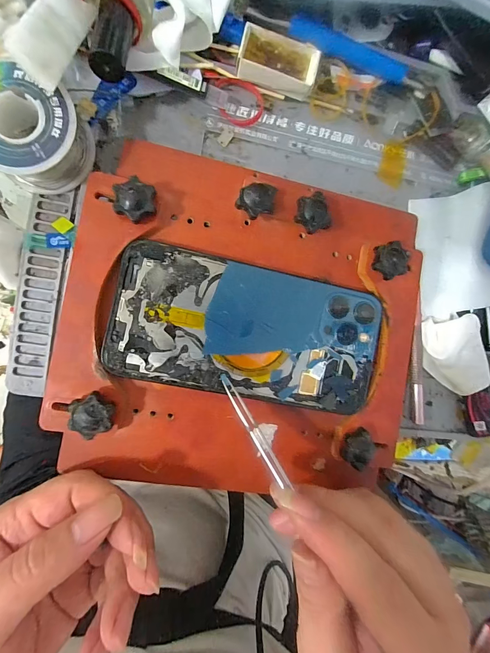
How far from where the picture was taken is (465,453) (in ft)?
0.80

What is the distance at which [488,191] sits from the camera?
21.2 centimetres

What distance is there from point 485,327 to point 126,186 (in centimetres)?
25.7

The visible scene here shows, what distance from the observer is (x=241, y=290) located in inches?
7.23

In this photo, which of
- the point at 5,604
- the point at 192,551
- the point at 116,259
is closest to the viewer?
the point at 5,604

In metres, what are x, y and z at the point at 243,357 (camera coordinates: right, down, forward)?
(-0.001, 0.018, 0.186)

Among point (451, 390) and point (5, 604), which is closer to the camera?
point (5, 604)

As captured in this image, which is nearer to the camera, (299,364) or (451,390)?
(299,364)

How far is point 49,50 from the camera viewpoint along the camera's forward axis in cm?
13.2

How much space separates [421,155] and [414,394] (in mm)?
169

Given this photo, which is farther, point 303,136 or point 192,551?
point 192,551

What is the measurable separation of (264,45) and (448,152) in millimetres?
147

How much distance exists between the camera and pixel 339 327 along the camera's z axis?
0.20m

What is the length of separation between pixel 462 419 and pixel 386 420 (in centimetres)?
7.4

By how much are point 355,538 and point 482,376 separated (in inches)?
6.03

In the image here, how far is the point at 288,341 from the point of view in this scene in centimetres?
19.0

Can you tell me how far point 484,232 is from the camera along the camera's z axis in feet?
0.71

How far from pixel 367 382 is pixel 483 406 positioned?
0.10 metres

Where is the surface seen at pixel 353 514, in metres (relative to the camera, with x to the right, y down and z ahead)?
(0.051, 0.089, 0.154)

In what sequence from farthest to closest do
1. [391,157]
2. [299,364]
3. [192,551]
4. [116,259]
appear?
[192,551], [391,157], [299,364], [116,259]

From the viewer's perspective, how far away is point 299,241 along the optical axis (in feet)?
0.65

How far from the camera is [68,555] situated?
0.444 ft

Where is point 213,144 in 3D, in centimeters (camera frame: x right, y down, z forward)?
(-2.0, -11.7, 19.4)
